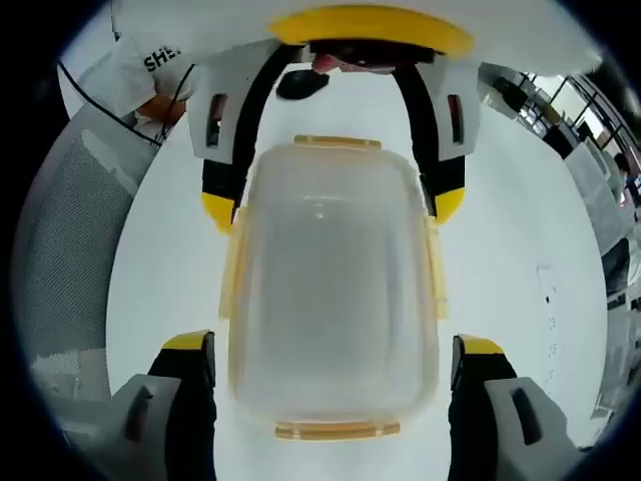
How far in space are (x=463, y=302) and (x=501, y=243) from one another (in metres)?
0.105

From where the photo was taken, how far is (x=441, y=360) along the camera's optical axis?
15.0cm

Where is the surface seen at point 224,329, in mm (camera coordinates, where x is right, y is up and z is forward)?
(-86, -71, 151)

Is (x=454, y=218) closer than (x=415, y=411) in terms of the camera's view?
No

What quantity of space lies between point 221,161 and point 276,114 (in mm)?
222

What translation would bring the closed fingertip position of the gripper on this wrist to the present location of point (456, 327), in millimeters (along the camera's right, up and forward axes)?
(107, -22, 33)

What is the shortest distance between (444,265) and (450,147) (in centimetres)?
13.6

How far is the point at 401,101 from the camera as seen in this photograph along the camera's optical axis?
287 mm

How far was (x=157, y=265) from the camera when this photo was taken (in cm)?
16.5

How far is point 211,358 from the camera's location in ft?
0.262

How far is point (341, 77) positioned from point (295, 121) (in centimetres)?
17.6

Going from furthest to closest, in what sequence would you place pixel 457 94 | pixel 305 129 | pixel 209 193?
pixel 305 129 → pixel 209 193 → pixel 457 94

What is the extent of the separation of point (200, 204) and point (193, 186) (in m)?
0.031

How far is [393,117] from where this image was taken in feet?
0.863

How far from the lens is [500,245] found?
19.7cm

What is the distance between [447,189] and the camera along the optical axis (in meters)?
0.096

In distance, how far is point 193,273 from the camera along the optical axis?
16.6 centimetres

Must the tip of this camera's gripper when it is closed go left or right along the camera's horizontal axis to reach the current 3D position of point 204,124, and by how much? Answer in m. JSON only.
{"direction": "left", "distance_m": 0.061}

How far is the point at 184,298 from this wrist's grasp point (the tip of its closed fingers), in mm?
145

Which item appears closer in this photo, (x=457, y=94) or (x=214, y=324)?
(x=457, y=94)

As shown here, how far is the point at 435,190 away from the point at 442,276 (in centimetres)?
11.3

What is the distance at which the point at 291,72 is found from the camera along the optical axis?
0.255 meters

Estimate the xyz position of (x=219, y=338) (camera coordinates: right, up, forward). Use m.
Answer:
(-0.090, -0.078, 0.147)

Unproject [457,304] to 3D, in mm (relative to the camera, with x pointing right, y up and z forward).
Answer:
(122, -57, 169)

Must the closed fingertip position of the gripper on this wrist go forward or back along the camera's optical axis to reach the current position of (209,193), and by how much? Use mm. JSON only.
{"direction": "back", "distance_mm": 30}

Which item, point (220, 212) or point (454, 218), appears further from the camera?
point (454, 218)

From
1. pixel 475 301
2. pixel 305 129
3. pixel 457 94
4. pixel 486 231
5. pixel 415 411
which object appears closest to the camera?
pixel 457 94
